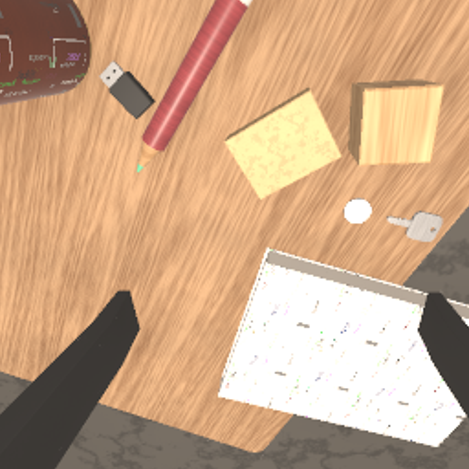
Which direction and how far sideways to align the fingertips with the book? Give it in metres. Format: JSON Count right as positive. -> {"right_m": 0.065}
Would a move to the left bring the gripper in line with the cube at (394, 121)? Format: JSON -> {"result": false}
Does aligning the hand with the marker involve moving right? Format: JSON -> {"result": false}
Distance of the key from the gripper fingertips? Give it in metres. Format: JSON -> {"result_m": 0.177}
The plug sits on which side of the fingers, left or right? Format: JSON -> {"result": "left"}
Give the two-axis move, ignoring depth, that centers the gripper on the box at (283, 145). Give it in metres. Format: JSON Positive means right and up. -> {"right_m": 0.003, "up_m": 0.031}
